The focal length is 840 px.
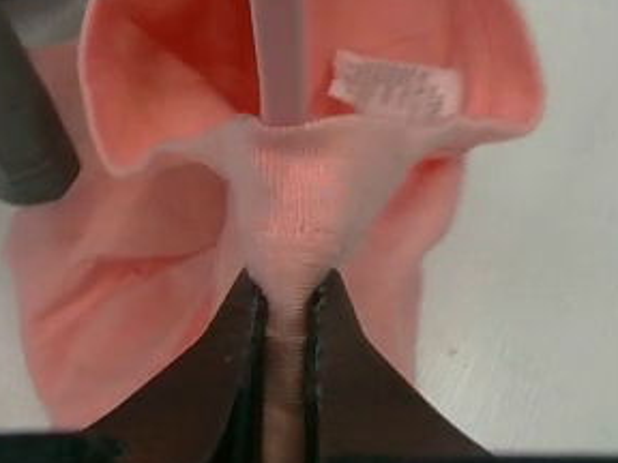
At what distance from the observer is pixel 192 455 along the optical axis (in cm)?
7.5

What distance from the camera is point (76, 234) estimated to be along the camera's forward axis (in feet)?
1.242

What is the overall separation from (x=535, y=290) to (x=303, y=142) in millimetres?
322

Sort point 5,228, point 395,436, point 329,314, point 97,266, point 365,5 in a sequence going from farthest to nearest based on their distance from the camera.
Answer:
1. point 5,228
2. point 97,266
3. point 365,5
4. point 329,314
5. point 395,436

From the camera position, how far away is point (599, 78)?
478 mm

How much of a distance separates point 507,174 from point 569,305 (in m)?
0.076

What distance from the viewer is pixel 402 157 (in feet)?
0.539

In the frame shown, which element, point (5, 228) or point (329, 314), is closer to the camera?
point (329, 314)

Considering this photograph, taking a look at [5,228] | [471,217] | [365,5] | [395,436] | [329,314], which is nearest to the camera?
[395,436]

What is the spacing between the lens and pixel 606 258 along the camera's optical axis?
44.1cm

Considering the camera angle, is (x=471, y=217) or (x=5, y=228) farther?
(x=471, y=217)

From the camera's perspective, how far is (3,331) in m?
0.386

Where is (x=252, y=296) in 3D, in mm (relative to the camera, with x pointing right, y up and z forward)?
(-9, -10, 129)

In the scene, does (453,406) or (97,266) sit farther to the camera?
(453,406)

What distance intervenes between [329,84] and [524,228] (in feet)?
0.796

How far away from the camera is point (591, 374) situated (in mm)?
419

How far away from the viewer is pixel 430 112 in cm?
22.7

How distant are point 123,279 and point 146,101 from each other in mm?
150

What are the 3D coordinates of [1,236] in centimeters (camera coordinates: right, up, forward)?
(-14.5, -0.2, 39.9)

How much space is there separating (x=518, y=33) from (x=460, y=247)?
22.3 cm

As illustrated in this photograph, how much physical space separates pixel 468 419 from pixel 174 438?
1.119ft

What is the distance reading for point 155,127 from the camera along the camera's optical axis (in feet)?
0.746

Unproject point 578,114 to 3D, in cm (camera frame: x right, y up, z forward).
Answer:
(15.3, 6.6, 46.8)
